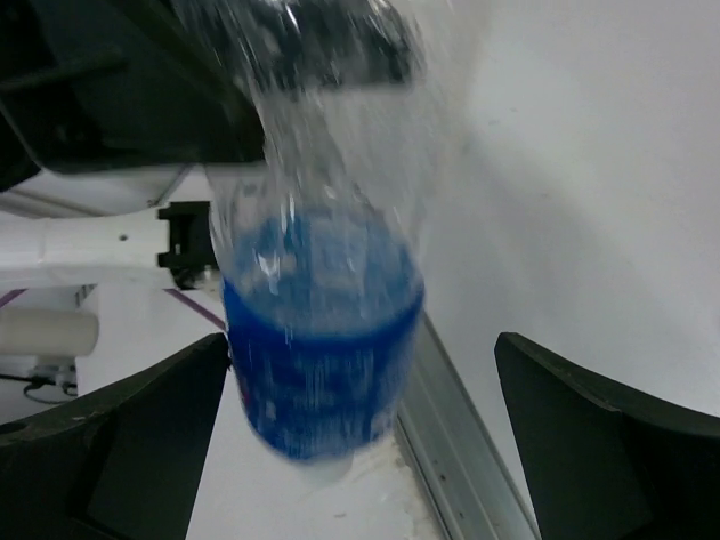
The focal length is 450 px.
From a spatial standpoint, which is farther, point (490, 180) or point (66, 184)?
point (66, 184)

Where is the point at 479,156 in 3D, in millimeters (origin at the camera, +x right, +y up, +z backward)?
(113, 106, -421)

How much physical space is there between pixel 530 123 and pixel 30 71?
0.375 m

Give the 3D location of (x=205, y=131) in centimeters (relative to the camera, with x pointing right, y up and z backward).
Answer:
(-3.4, 3.1, -10.0)

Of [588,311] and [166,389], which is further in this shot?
[588,311]

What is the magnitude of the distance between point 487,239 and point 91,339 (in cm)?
73.2

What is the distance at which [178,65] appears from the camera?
0.094 m

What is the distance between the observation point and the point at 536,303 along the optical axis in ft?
1.186

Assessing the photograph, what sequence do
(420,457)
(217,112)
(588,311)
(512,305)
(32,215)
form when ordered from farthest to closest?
1. (32,215)
2. (420,457)
3. (512,305)
4. (588,311)
5. (217,112)

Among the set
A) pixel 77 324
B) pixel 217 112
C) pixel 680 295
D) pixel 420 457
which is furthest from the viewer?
pixel 77 324

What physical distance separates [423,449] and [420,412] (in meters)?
0.031

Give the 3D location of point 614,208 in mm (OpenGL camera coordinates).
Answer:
(195, 47, -339)

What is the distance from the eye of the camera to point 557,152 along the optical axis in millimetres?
376

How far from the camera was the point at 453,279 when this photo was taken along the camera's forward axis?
41.2 centimetres

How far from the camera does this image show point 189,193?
704 mm

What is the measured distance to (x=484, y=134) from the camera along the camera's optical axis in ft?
1.387

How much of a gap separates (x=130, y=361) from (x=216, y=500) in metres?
0.311

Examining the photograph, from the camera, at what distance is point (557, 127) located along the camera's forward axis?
0.381 m

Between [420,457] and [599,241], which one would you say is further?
[420,457]

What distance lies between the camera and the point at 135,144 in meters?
0.120

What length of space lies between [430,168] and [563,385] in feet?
1.241

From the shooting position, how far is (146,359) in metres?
0.707

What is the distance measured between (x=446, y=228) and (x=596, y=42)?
0.656ft
